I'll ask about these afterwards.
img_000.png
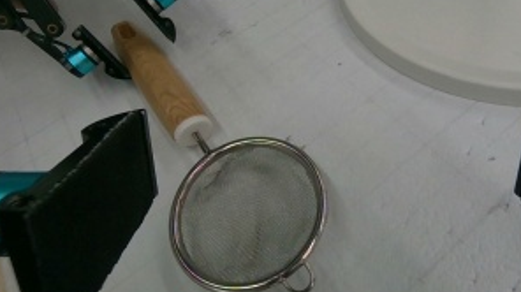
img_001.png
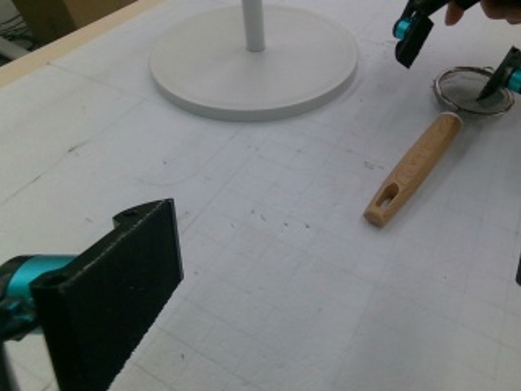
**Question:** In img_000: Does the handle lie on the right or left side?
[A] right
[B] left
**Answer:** B

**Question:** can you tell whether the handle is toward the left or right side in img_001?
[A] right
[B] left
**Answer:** A

